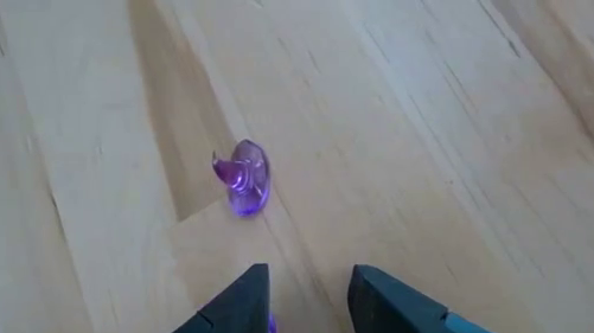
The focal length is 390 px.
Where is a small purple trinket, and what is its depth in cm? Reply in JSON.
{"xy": [242, 172], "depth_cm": 11.8}
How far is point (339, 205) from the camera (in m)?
0.113
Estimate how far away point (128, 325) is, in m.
0.135
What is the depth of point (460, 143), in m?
0.103
